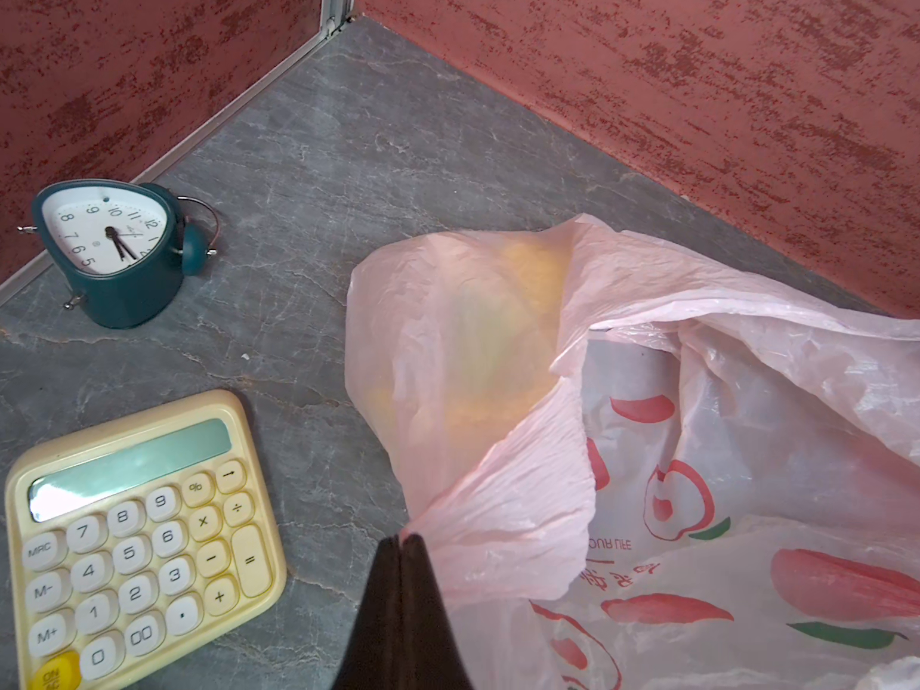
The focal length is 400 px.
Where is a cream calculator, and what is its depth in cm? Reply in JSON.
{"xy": [148, 559], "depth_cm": 22.0}
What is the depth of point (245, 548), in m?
0.231
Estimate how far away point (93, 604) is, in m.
0.204
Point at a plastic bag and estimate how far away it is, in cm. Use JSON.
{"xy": [685, 452], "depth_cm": 32.7}
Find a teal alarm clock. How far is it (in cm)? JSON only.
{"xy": [123, 244], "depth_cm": 27.1}
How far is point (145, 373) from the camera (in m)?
0.284
